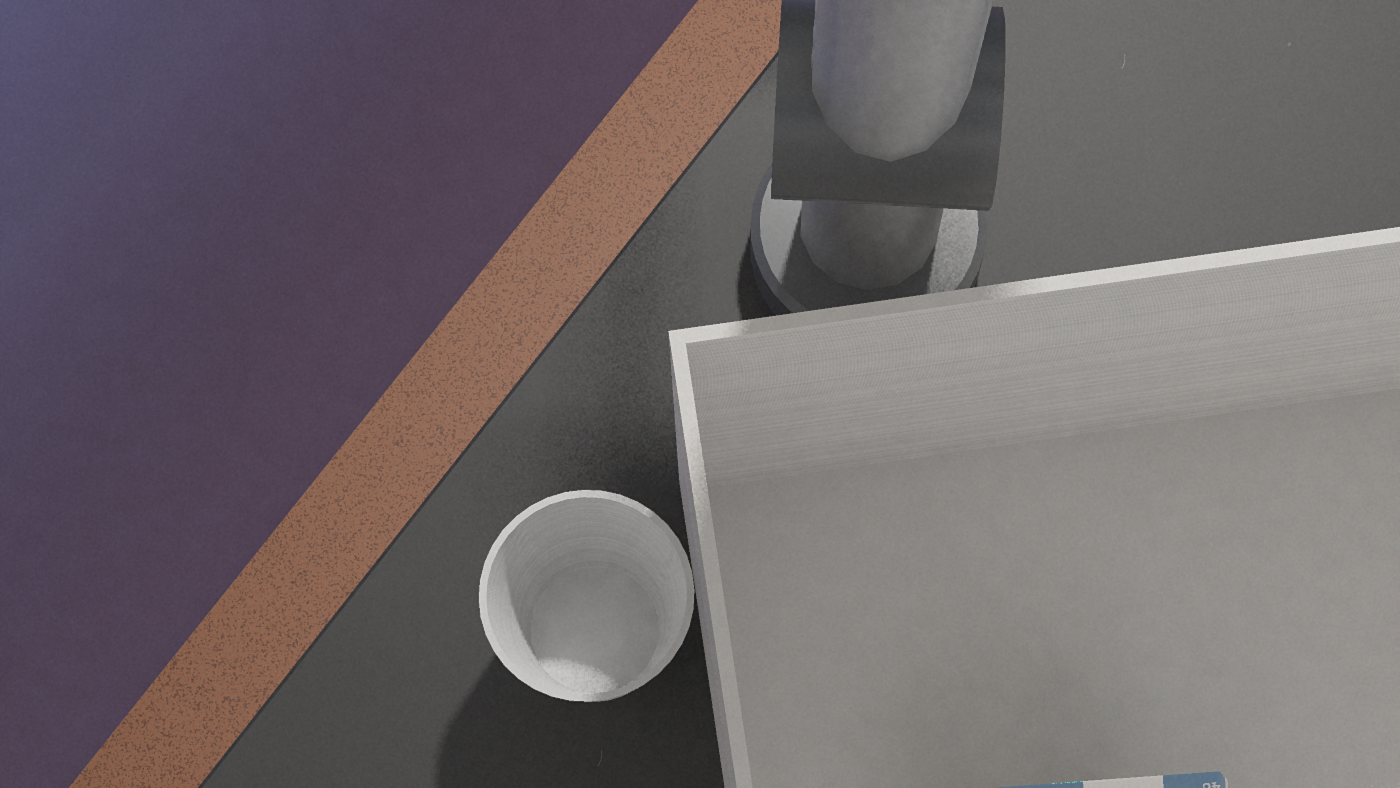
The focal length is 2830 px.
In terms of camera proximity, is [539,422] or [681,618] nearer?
[681,618]

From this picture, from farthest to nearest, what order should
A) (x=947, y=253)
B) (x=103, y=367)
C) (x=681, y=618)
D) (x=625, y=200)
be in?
(x=625, y=200) → (x=103, y=367) → (x=947, y=253) → (x=681, y=618)

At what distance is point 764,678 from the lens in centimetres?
119.5

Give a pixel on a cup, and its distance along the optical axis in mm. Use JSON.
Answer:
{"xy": [586, 595], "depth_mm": 1204}

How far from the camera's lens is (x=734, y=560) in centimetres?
120.9

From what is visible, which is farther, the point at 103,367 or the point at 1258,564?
the point at 103,367

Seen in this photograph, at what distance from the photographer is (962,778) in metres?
1.182

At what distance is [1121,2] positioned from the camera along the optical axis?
50.44 inches

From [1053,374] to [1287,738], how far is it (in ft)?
0.643

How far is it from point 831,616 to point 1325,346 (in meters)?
0.235

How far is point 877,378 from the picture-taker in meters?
1.090

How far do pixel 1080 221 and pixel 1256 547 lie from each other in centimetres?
16.4

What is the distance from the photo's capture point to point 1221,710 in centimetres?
118.9

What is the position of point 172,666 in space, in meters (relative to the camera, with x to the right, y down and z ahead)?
(-0.353, 0.182, 1.891)

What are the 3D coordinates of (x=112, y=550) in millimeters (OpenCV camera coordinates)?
(-344, 92, 1654)

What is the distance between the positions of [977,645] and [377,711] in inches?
10.05

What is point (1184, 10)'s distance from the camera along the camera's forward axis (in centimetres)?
128.0

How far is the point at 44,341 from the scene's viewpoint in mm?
1379
